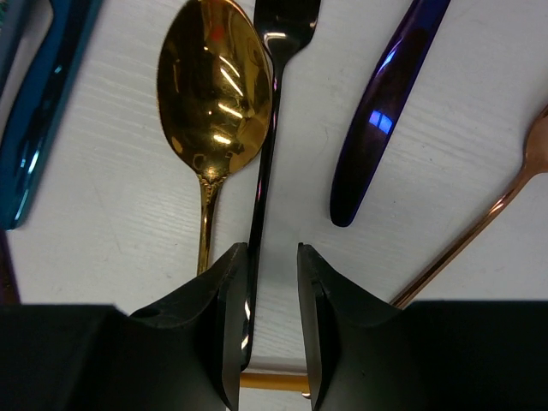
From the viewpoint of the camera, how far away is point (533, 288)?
15.9cm

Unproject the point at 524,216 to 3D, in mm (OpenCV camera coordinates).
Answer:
(112, 5, 148)

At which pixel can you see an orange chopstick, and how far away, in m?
[272,380], 0.172 m

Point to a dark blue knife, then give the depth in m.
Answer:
(385,120), 0.132 m

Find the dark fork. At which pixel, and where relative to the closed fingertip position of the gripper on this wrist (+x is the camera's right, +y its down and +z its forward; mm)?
[267, 147], offset (-1, -44, -10)

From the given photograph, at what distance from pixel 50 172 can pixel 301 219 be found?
0.363ft

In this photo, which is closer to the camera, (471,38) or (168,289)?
(471,38)

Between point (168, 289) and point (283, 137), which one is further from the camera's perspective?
point (168, 289)

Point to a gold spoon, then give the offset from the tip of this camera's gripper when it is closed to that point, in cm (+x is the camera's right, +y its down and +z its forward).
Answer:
(215, 86), offset (-2.1, -6.5, -2.2)

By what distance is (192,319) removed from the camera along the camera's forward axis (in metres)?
0.063

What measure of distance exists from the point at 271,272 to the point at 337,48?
0.326ft

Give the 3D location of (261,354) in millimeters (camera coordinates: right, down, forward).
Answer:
(-5, 78, 173)

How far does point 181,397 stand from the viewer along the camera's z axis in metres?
0.058

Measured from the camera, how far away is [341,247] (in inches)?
6.04

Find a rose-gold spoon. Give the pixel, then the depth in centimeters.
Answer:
(470, 235), 15.0 centimeters

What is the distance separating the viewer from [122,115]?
0.136 m

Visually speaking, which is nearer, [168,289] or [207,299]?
[207,299]

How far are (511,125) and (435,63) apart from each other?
0.042 meters

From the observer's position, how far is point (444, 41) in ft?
0.414

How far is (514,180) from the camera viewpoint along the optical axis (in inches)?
5.61

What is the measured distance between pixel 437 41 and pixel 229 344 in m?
0.129

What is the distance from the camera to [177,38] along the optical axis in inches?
4.81

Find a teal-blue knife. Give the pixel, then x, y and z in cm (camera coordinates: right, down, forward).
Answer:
[34, 112], at (-9.5, -3.7, 13.3)
